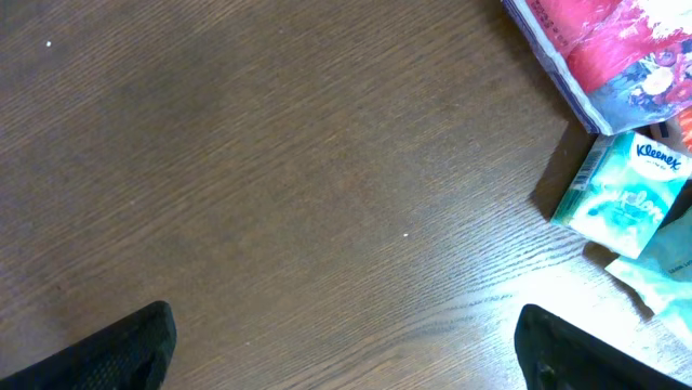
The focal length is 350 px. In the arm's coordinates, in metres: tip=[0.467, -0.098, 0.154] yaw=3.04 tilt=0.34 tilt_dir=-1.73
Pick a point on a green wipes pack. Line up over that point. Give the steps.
Green wipes pack: at (633, 174)
Where the gripper would land: (339, 223)
Offset right in the picture ≈ 0.188 m
Offset up in the picture ≈ 0.036 m
Picture right, in the arm's axes = (cos(yaw), sin(yaw)) = (cos(3.04), sin(3.04)) = (-0.995, 0.101)
Picture up, in the arm's axes = (-sin(yaw), cos(yaw)) = (-0.101, -0.995)
Move = offset right × picture right + offset up × picture up = 0.188 × (-0.995, 0.101) + 0.036 × (-0.101, -0.995) = (-0.191, -0.017) m
Goal = tip + move = (0.467, -0.098) + (-0.191, -0.017) = (0.276, -0.115) m
Length of the move = √((-0.191)² + (-0.017)²) = 0.192 m
Lined up before moving (within 0.02 m)? 0.192 ≥ 0.02, so no
